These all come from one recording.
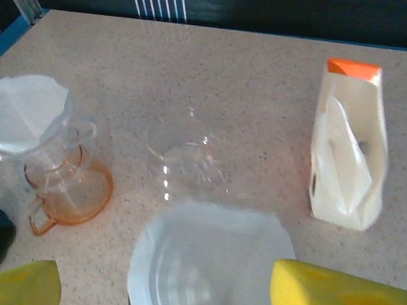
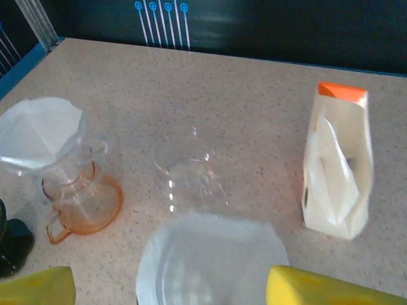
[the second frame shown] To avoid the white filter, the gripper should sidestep right.
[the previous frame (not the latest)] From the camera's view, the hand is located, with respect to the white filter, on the right.
